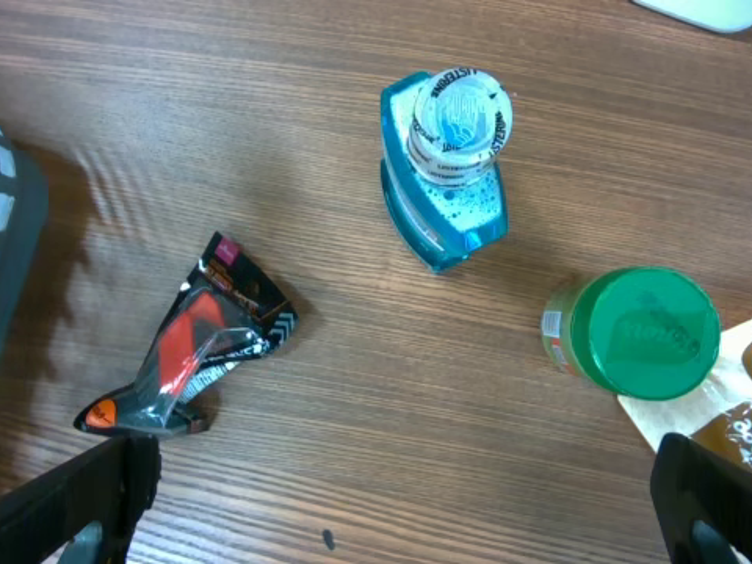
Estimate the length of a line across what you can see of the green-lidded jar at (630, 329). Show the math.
Actual span ~ 6.1 cm
Opposite edges: (630, 268), (630, 395)
Span in the image = 395 - 268 = 127 px
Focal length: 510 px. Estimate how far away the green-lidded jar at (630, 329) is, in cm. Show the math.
Depth = focal length * actual span / span in the image = 510 * 6.1 / 127 = 24.5 cm
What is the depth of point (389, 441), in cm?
32.3
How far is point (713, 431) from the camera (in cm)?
32.5
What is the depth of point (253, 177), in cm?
33.1
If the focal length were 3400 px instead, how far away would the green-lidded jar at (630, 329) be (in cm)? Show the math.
Depth = focal length * actual span / span in the image = 3400 * 6.1 / 127 = 163.3 cm
